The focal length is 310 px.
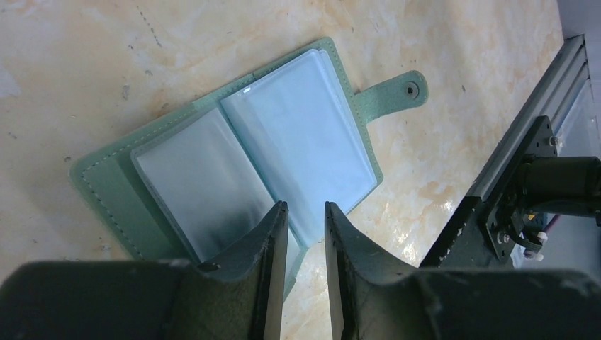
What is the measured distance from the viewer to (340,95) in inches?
7.26

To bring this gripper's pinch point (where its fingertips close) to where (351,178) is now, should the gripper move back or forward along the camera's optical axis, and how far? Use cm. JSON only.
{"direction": "forward", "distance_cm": 3.9}

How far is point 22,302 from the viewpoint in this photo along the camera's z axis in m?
0.030

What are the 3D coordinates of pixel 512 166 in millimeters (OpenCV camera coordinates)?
(227, -4, 333)

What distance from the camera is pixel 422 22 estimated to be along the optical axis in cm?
24.5

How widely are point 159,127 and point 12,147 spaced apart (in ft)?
0.162

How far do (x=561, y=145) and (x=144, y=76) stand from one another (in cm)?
52.1

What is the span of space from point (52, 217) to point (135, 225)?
0.029 metres

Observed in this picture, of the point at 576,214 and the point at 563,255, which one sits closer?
the point at 576,214

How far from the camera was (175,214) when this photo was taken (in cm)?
13.0

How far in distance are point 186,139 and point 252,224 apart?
0.052 metres

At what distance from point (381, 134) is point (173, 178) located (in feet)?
0.484

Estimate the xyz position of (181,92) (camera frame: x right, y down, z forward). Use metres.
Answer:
(-0.058, -0.036, 0.142)

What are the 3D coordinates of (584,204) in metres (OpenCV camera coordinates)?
(0.268, 0.033, 0.290)

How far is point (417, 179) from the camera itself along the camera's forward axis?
24.8 centimetres

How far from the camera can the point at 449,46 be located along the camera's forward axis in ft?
0.881

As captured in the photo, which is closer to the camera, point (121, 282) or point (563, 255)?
point (121, 282)

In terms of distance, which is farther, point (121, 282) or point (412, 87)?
point (412, 87)

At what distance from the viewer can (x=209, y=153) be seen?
0.457 ft

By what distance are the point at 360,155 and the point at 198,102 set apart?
10.0cm

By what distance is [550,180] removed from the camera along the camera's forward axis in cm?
31.2

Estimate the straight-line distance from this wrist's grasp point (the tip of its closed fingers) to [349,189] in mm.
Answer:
47

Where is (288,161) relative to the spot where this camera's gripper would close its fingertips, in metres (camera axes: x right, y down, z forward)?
(-0.009, -0.024, 0.014)

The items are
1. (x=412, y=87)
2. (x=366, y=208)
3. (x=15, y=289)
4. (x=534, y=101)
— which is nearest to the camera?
(x=15, y=289)

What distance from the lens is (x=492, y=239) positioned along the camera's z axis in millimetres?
306

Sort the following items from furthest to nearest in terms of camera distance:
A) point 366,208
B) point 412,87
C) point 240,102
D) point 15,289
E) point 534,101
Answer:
point 534,101, point 366,208, point 412,87, point 240,102, point 15,289

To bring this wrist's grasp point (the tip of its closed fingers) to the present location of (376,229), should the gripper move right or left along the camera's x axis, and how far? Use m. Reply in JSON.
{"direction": "right", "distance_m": 0.052}
